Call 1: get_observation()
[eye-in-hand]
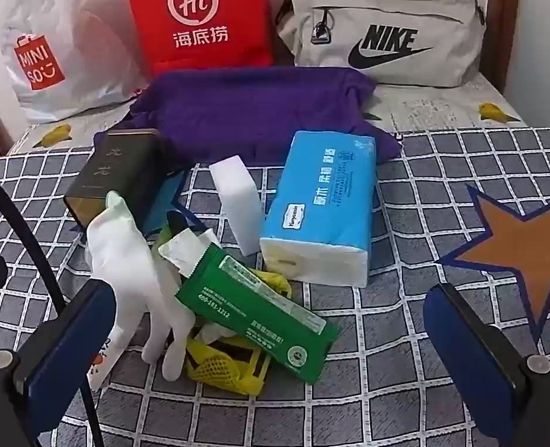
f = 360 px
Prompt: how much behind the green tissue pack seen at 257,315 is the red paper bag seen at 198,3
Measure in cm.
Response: About 22.7 cm

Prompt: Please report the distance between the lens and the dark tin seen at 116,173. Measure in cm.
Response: About 35.6 cm

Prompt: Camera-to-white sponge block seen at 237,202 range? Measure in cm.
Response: About 30.1 cm

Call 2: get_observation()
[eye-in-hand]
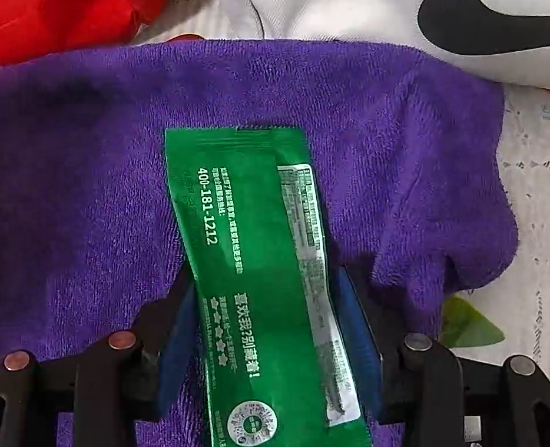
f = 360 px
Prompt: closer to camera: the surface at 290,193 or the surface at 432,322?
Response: The surface at 432,322

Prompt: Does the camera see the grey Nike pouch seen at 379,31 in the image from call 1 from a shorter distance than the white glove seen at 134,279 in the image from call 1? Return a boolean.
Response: False

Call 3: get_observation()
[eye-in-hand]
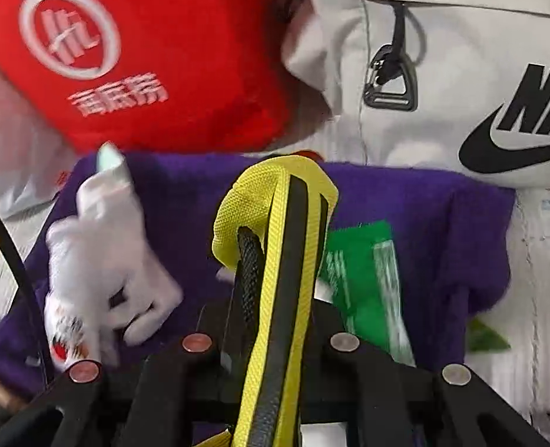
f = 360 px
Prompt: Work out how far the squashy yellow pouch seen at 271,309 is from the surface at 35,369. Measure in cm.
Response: About 27.9 cm

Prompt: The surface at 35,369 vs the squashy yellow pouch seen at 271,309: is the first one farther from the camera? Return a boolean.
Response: True

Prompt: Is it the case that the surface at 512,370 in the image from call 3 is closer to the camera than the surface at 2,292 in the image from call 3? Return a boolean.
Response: True

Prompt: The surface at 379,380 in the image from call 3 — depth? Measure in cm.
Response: About 6.7 cm

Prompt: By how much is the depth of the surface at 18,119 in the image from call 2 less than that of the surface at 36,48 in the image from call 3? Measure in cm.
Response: 4.3 cm

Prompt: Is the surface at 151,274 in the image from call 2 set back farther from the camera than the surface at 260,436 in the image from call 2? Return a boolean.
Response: True

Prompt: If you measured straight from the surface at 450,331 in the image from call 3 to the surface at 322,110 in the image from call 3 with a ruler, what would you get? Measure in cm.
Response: About 21.5 cm

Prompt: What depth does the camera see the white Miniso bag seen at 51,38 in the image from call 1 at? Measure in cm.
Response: About 44.0 cm

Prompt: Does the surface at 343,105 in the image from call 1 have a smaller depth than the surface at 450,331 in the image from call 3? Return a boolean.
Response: False

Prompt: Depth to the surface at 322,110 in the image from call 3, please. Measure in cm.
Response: About 30.6 cm

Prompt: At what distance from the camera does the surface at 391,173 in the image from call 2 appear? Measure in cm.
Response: About 11.2 cm

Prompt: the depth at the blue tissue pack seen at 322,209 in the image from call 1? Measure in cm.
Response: About 30.0 cm

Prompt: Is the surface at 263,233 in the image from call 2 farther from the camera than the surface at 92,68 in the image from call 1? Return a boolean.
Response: False

